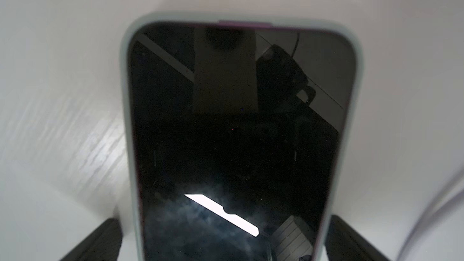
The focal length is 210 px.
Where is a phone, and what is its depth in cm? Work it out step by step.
Pixel: (232, 202)
Edge pixels: (127, 149), (341, 151)
Size in pixels = √((341 − 127)² + (151 − 149)²) = 214 px
Physical size ≈ 8.5 cm
Depth = focal length × physical size / size in pixels = 210 × 8.5 / 214 = 8.3 cm
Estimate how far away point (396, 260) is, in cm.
10.5
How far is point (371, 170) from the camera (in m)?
0.091
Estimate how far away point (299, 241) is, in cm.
9.7
